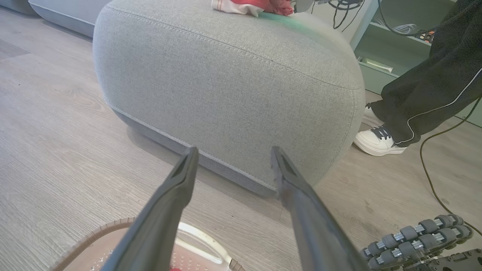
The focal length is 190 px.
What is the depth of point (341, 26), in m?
1.41
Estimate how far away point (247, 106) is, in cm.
29.3
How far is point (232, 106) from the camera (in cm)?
30.4
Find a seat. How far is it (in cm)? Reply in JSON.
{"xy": [226, 86], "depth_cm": 29.3}
